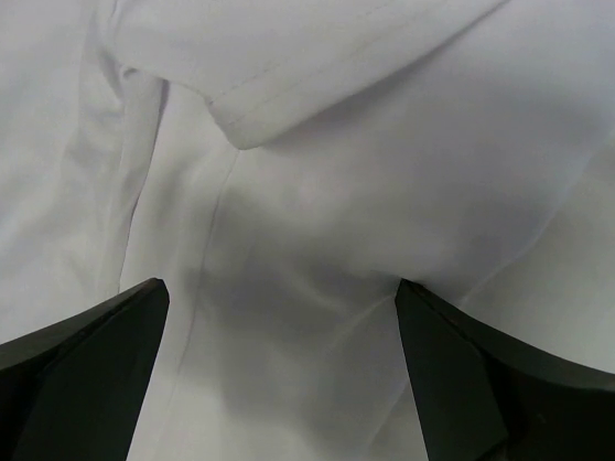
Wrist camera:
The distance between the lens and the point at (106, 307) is 11.1 cm.
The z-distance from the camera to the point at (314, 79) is 13.4 cm.
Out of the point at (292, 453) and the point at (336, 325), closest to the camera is the point at (336, 325).
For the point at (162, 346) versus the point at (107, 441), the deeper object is the point at (162, 346).
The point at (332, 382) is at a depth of 17.1 cm.
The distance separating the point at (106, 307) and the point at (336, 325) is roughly 8.1 cm.
